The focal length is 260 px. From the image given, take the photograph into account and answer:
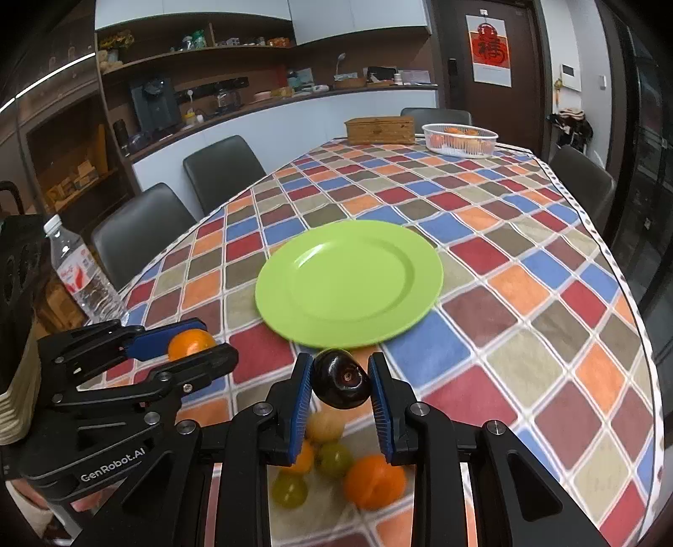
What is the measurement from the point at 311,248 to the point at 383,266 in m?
0.11

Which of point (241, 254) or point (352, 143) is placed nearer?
point (241, 254)

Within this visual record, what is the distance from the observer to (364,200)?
479mm

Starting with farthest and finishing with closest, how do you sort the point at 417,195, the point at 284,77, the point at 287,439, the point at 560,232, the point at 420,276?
the point at 284,77
the point at 417,195
the point at 560,232
the point at 420,276
the point at 287,439

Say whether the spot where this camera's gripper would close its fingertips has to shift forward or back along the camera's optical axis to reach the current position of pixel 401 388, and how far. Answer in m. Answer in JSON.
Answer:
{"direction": "back", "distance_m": 0.043}

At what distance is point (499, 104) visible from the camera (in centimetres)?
145.8

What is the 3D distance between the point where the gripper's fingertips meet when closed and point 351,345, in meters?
0.10

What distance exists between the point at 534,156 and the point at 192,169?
138.3 centimetres

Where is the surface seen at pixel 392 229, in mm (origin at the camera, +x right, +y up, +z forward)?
(73, 85, 352)

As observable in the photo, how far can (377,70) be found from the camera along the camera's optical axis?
1.51 meters

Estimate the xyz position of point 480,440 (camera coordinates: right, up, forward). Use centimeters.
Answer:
(4.3, -4.6, 6.1)

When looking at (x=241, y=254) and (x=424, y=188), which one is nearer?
(x=241, y=254)

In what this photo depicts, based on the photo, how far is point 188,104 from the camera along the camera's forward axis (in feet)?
3.58

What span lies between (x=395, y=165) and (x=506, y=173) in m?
0.31

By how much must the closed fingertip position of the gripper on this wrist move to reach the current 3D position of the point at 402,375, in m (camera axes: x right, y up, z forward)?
(0.053, -0.039, 0.085)

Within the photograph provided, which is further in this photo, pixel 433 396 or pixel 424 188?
pixel 424 188

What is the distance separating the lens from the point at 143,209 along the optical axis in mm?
686

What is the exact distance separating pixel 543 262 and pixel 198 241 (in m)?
0.62

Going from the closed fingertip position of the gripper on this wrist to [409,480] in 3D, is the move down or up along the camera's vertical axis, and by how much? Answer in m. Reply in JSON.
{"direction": "down", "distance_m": 0.102}

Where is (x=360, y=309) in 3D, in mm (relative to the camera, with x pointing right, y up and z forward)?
(21, -21, 273)

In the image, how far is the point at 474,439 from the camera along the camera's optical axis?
6.3 cm

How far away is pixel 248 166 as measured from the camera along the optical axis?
3.606 feet

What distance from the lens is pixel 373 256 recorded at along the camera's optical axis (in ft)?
1.09

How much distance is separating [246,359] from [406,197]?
397mm

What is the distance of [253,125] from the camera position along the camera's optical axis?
1.17 meters

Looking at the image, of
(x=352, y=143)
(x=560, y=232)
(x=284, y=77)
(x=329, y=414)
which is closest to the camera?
(x=329, y=414)

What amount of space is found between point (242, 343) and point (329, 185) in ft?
1.44
